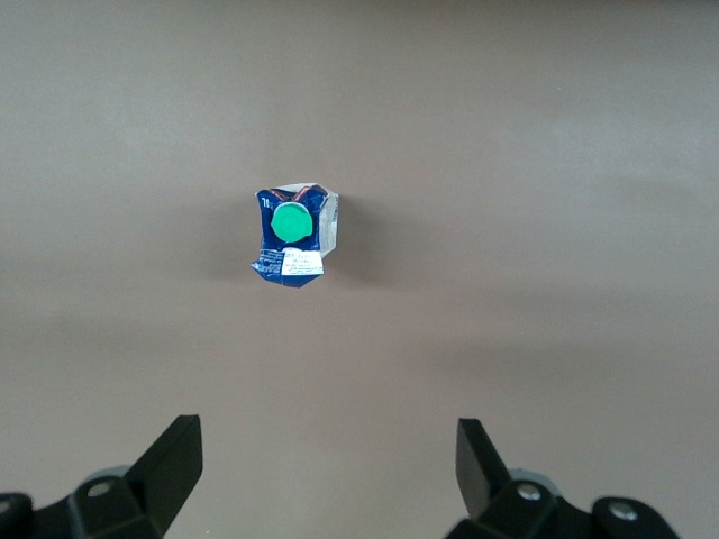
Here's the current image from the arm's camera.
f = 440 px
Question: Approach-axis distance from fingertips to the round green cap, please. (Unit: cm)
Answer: 21.8 cm.

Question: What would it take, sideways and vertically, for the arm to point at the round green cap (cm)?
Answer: 4.8 cm to the left, 7.5 cm up.

